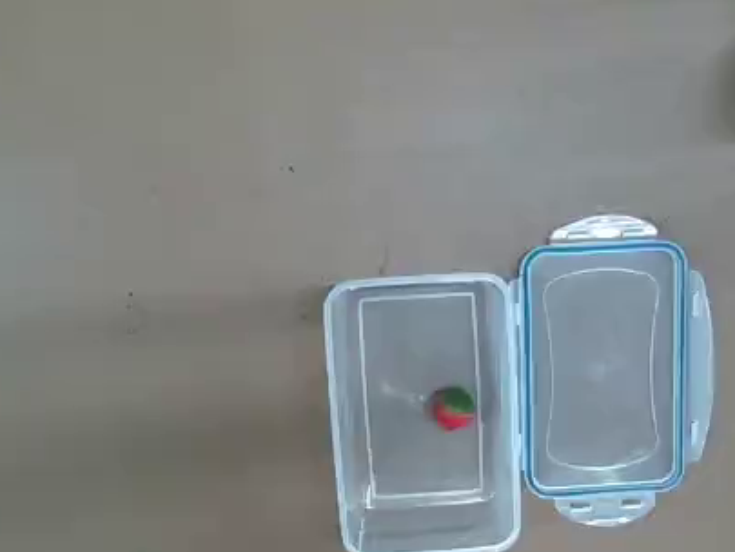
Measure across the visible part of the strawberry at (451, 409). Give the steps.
Physical span ~ 3.5 cm
Opposite edges: (429, 409), (474, 409)
Span in pixels = 474 - 429 = 45 px
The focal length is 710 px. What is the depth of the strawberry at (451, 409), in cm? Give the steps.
Distance = focal length * physical span / span in pixels = 710 * 3.5 / 45 = 55.2 cm
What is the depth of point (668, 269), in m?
0.542
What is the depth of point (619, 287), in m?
0.546
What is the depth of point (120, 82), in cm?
51.1
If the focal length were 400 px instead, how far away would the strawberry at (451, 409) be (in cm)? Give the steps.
Distance = focal length * physical span / span in pixels = 400 * 3.5 / 45 = 31.1 cm
